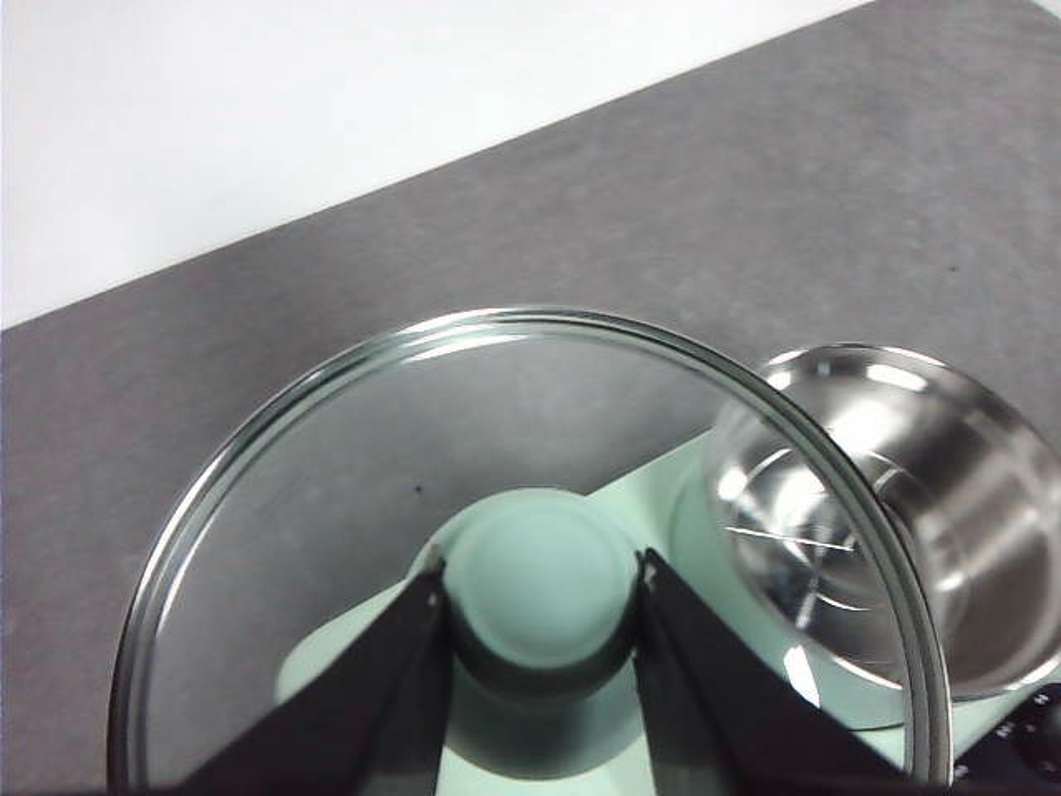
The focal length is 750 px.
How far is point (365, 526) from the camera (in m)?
0.384
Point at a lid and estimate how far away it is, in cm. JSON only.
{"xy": [289, 587], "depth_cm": 36.5}
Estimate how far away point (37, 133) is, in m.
0.407
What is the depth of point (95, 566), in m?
0.418
